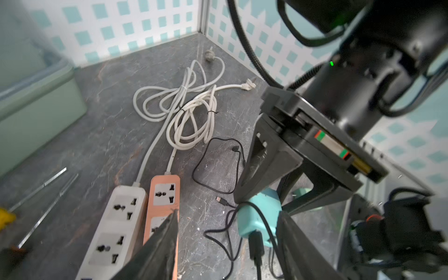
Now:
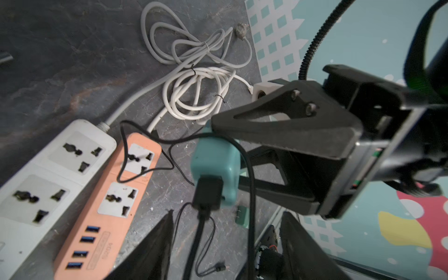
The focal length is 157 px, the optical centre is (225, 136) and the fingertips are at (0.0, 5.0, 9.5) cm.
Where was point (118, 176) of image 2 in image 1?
[154, 211]
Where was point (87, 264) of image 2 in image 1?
out of view
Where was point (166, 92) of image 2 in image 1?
[169, 137]
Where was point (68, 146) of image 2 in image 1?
[116, 206]
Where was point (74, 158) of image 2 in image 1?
[121, 212]
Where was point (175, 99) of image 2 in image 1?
[178, 138]
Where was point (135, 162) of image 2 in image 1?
[163, 196]
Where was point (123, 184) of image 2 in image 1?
[160, 216]
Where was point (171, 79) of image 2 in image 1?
[169, 127]
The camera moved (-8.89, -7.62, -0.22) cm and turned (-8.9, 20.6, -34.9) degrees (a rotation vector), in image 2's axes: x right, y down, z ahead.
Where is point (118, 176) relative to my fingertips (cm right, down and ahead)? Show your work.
Same point in image 1: (154, 211)
Lens distortion: small
With the camera's turn undone = (154, 211) rotated by (8.9, -20.6, 34.9) degrees = (41, 116)
Shift in x = 41 − 118 = -77 px
Pixels from centre = 41 − 225 = -184 px
Depth = (focal length × move right − pixels from centre × move ahead) ÷ shift = (157 × (-8.89) − (-184) × (-0.22)) ÷ (-77) = (-1395.73 − 40.48) ÷ (-77) = -1436.21 ÷ (-77) = 18.7 cm
Right of the camera ≈ -12.9 cm
Down from the camera ≈ 4.5 cm
From the fingertips = (right, down, depth) − fingertips = (-12.9, 4.5, 18.7) − (0.0, 5.0, 9.5) = (-12.9, -0.5, 9.2) cm
Between the fingers? no
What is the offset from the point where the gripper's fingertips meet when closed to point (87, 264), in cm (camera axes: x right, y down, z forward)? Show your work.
Same point in image 1: out of view, so can't triangulate
Estimated depth ≈ 16.4 cm
Right of the camera ≈ -14.5 cm
Down from the camera ≈ 12.6 cm
From the fingertips = (right, down, depth) − fingertips = (-14.5, 12.6, 16.4) − (0.0, 5.0, 9.5) = (-14.5, 7.6, 6.9) cm
Between the fingers? no
